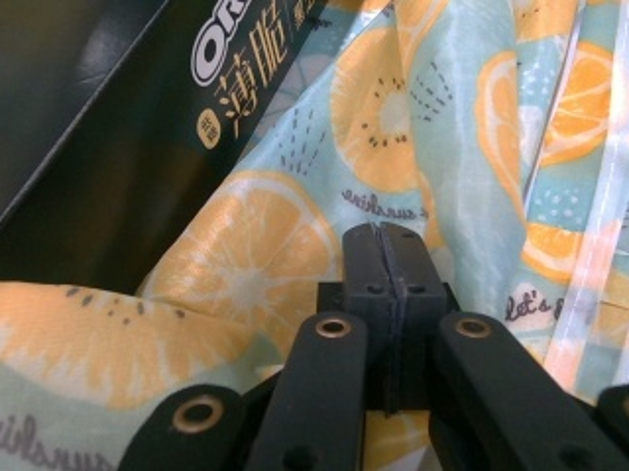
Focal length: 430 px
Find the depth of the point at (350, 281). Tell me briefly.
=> Close to 3.2 in.
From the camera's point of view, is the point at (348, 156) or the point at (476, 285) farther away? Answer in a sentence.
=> The point at (348, 156), it's more distant.
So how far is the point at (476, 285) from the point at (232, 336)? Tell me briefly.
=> Best guess: 2.1 in.
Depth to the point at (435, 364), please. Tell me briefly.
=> Around 2.9 in.
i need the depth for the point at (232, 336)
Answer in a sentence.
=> That's 3.5 in.
